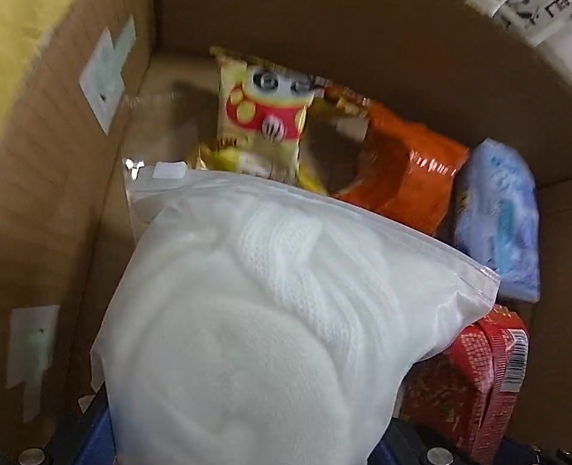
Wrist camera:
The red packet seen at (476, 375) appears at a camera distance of 0.12 m.
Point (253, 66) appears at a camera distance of 0.16 m.
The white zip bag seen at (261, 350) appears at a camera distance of 0.08 m.
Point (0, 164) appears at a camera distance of 0.07 m.
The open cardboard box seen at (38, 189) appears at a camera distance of 0.10 m.
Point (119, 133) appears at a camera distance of 0.16 m.
